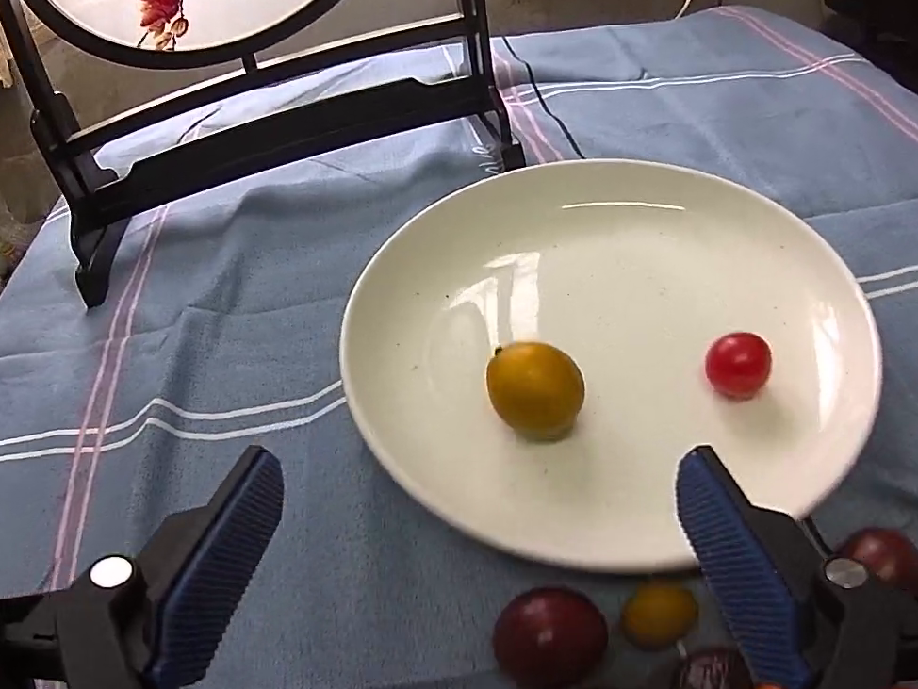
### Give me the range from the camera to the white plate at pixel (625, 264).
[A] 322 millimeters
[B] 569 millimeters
[A]

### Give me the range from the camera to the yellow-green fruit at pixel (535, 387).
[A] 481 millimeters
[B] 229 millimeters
[B]

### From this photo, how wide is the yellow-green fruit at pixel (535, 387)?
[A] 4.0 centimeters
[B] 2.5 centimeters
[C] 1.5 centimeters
[A]

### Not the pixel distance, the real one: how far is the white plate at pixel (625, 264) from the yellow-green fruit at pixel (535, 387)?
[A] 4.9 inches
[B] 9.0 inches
[A]

